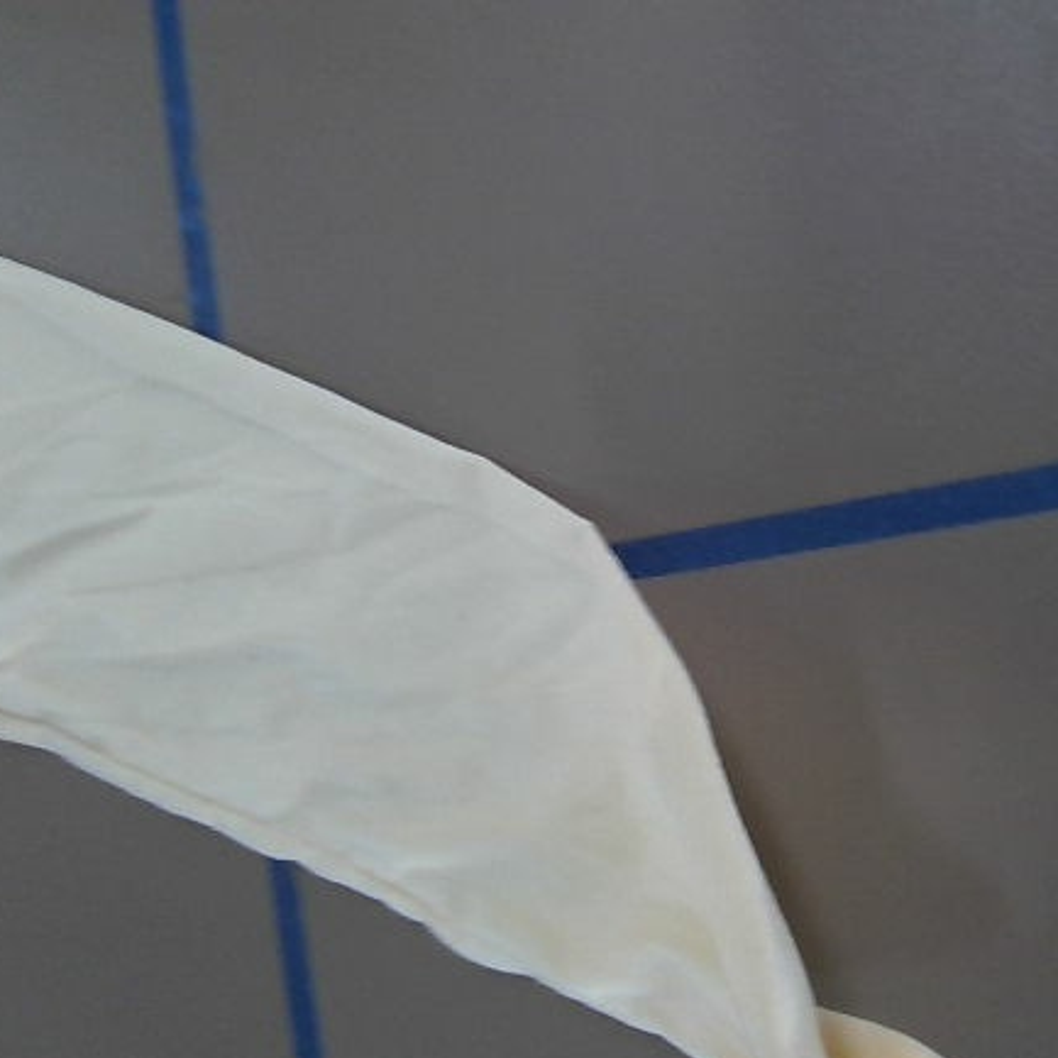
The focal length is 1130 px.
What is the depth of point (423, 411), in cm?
29.7
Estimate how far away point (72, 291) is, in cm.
33.5
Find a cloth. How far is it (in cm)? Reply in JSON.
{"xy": [272, 609], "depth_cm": 30.8}
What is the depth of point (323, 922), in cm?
31.1
